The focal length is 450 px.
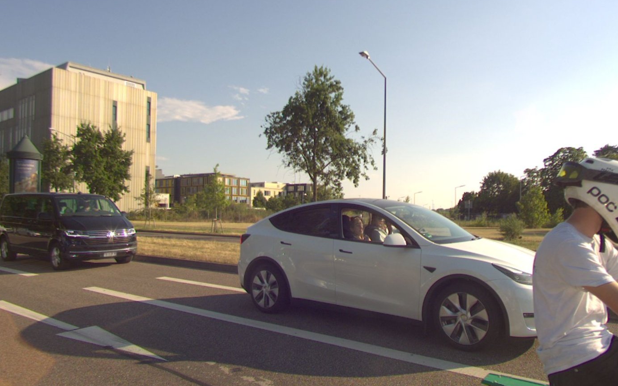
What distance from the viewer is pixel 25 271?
37.0 ft

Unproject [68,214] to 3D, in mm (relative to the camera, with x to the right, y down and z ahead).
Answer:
(-7368, 631, 14089)

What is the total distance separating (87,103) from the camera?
76.8m

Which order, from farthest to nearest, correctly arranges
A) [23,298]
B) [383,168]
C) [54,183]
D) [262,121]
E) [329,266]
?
[54,183], [262,121], [383,168], [23,298], [329,266]

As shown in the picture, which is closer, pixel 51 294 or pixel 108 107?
pixel 51 294

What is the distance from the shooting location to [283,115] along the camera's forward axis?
88.9 ft

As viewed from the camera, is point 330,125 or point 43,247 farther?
point 330,125

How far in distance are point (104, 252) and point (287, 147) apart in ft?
67.8

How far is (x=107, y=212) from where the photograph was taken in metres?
12.8

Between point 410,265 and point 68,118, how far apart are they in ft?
266

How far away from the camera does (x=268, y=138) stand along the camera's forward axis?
98.7 feet

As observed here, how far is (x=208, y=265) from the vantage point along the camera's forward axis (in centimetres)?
1113

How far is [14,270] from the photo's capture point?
1161 cm

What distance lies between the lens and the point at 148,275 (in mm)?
10296

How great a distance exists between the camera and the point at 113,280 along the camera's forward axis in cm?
970

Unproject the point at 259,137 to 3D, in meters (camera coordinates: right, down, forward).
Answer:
(-3.11, -3.44, 28.62)

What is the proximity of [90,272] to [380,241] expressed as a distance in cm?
830

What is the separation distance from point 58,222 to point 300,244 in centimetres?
821

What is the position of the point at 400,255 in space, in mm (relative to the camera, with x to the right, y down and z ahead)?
(1048, 689, 5013)

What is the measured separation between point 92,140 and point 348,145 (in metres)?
31.3

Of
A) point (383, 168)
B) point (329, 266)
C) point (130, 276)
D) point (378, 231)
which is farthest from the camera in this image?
point (383, 168)

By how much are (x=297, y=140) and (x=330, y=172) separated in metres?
3.06

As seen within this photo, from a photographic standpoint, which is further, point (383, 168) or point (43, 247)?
point (383, 168)
